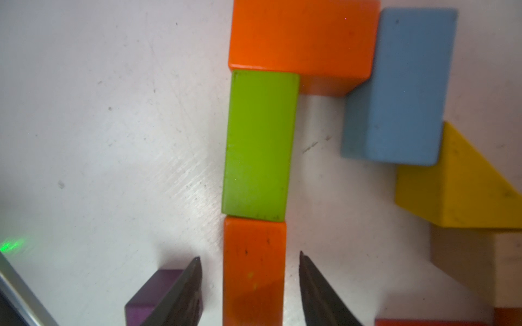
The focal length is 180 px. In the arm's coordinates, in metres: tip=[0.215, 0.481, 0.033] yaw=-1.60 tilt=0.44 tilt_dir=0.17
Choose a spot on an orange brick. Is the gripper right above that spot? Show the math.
Orange brick: at (254, 267)
Spot straight below the gripper: (253, 267)
Gap right in the image ≈ 0.001 m
Gap up in the image ≈ 0.005 m
Image right, in the arm's axes = (cos(yaw), sin(yaw)) = (cos(-1.60), sin(-1.60)) = (-0.029, -1.000)
Image up, in the arm's axes = (-sin(yaw), cos(yaw)) = (1.000, -0.029)
Move = gap right * image right + gap up * image up = 0.001 * (-0.029, -1.000) + 0.005 * (1.000, -0.029) = (0.005, -0.001) m
Target = tip + move = (0.215, 0.481) + (0.005, -0.001) = (0.220, 0.480) m
Distance to move = sqrt(0.005^2 + (-0.001)^2) = 0.005 m
Lined up (within 0.02 m)? 0.005 < 0.02, so yes
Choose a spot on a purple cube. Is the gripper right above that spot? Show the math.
Purple cube: at (152, 293)
Spot straight below the gripper: (253, 267)
Gap right in the image ≈ -0.056 m
Gap up in the image ≈ -0.019 m
Image right, in the arm's axes = (cos(yaw), sin(yaw)) = (cos(-1.60), sin(-1.60)) = (-0.029, -1.000)
Image up, in the arm's axes = (-sin(yaw), cos(yaw)) = (1.000, -0.029)
Move = gap right * image right + gap up * image up = -0.056 * (-0.029, -1.000) + (-0.019) * (1.000, -0.029) = (-0.017, 0.057) m
Target = tip + move = (0.215, 0.481) + (-0.017, 0.057) = (0.198, 0.538) m
Distance to move = sqrt((-0.017)^2 + 0.057^2) = 0.059 m
Lined up (within 0.02 m)? 0.059 >= 0.02, so no
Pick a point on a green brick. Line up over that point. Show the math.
Green brick: at (259, 144)
Spot straight below the gripper: (253, 267)
Gap right in the image ≈ 0.003 m
Gap up in the image ≈ 0.059 m
Image right, in the arm's axes = (cos(yaw), sin(yaw)) = (cos(-1.60), sin(-1.60)) = (-0.029, -1.000)
Image up, in the arm's axes = (-sin(yaw), cos(yaw)) = (1.000, -0.029)
Move = gap right * image right + gap up * image up = 0.003 * (-0.029, -1.000) + 0.059 * (1.000, -0.029) = (0.059, -0.005) m
Target = tip + move = (0.215, 0.481) + (0.059, -0.005) = (0.274, 0.476) m
Distance to move = sqrt(0.059^2 + (-0.005)^2) = 0.059 m
Already lined up (within 0.02 m)? 0.059 >= 0.02, so no
